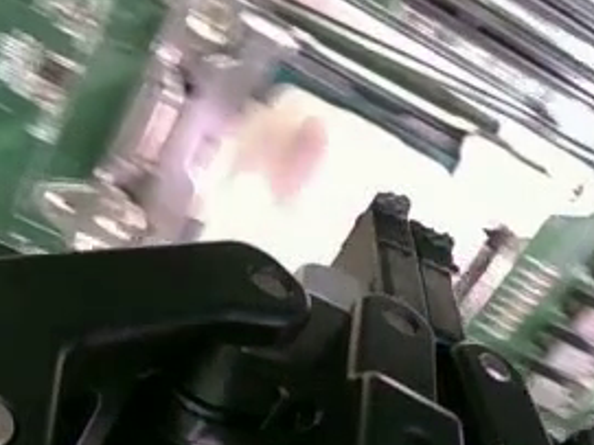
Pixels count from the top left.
**Question:** Is the surface at <312, 18> or is the surface at <452, 371> the farther one from the camera? Answer in a sentence.
**Answer:** Depth comparison of the surface at <312, 18> and the surface at <452, 371>: the farther is the surface at <312, 18>.

**Question:** does the surface at <395, 12> exceed 40 centimeters in distance from the camera
Return a boolean.
**Answer:** false

**Question:** I'm wondering how far the surface at <428, 191> is from the surface at <452, 371>. Answer in a sentence.
**Answer:** The straight-line distance between the surface at <452, 371> and the surface at <428, 191> is 6 centimeters.

**Question:** What is the distance between the camera and the surface at <562, 233>? Answer in a sentence.
**Answer:** The surface at <562, 233> lies at roughly 19 centimeters from the camera.

**Question:** How far apart are the surface at <562, 233> and the surface at <312, 18> in real space, point to point? Answer in a sentence.
**Answer:** The vector from the surface at <562, 233> to the surface at <312, 18> has a length of 7 centimeters.

**Question:** Would you say the surface at <108, 115> sits under 14 centimeters away from the camera? Return a boolean.
**Answer:** false

**Question:** Could you work out the distance between the surface at <108, 115> and the surface at <198, 99>? Answer in a sentence.
**Answer:** Taking depth into account, the surface at <108, 115> and the surface at <198, 99> are 2 centimeters apart.

**Question:** If I'm looking through this camera, how far away is the surface at <198, 99>? Answer in a sentence.
**Answer:** From the lens, the surface at <198, 99> is about 17 centimeters away.

